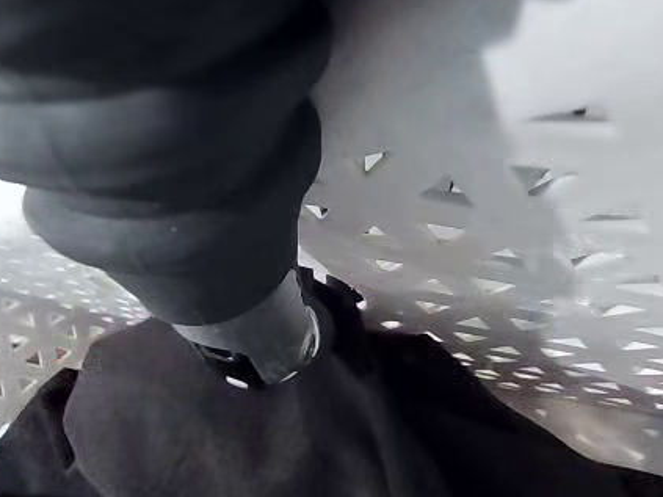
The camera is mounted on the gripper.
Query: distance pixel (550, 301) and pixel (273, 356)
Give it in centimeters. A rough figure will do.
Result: roughly 6 cm
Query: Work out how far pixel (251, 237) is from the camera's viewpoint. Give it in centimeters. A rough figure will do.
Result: roughly 6 cm
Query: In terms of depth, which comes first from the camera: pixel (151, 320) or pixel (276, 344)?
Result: pixel (276, 344)
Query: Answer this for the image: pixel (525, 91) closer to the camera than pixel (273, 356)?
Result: yep
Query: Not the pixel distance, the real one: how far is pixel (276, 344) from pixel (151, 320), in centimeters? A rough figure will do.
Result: roughly 7 cm
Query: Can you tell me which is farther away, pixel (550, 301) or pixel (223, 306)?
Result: pixel (550, 301)
